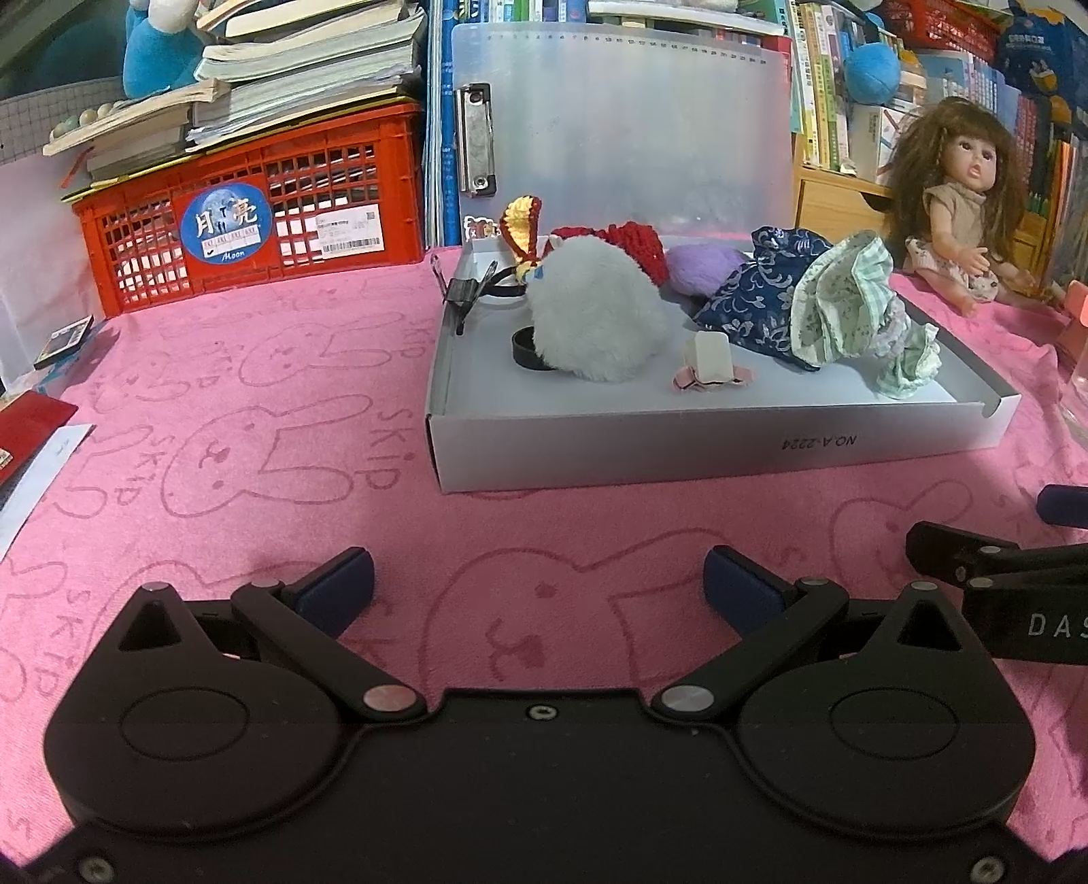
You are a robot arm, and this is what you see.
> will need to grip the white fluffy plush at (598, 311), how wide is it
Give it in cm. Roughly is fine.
7 cm.
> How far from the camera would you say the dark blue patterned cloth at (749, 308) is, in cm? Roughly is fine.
27 cm.
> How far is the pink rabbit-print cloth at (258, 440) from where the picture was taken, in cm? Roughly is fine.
22 cm.
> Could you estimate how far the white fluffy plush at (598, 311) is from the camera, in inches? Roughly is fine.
9 in.
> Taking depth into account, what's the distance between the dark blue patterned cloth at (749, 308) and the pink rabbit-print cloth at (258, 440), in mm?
273 mm.
